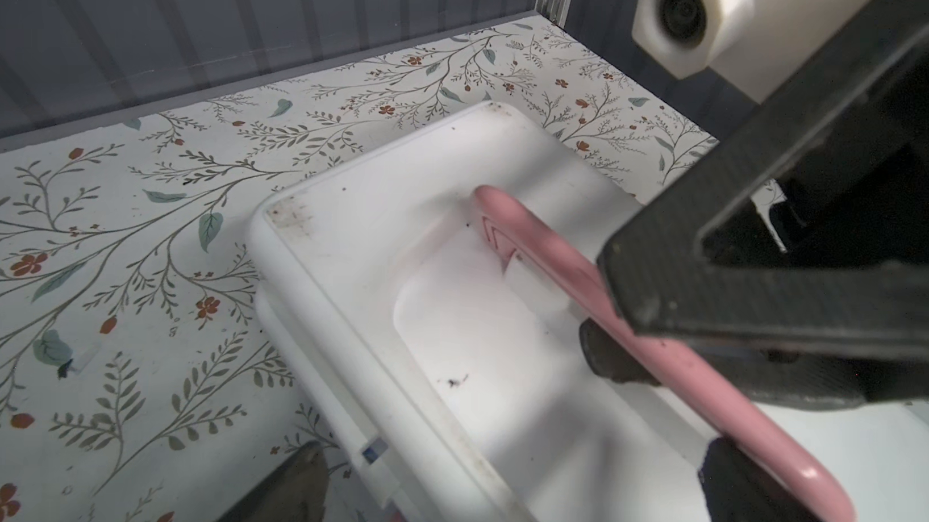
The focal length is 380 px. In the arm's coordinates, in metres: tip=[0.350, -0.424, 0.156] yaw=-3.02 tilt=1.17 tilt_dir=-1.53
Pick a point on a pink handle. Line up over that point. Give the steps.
Pink handle: pixel (512, 229)
Going straight down, the gripper lands at: (504, 476)
Error right in the picture: about -0.005 m, ignoring height (the point only appears right of the landing spot because of the viewpoint)
Error up in the picture: about 0.046 m
Picture right, in the arm's axes = (cos(yaw), sin(yaw)) = (cos(-3.02), sin(-3.02)) = (-0.993, -0.121)
Picture up, in the arm's axes = (-sin(yaw), cos(yaw)) = (0.121, -0.993)
Move = error right * picture right + error up * picture up = -0.005 * (-0.993, -0.121) + 0.046 * (0.121, -0.993) = (0.011, -0.045) m
New position = tip + move = (0.350, -0.424) + (0.011, -0.045) = (0.361, -0.469) m
Length of the move = sqrt(0.011^2 + (-0.045)^2) = 0.046 m
Lined up before moving (within 0.02 m)? 0.046 >= 0.02, so no
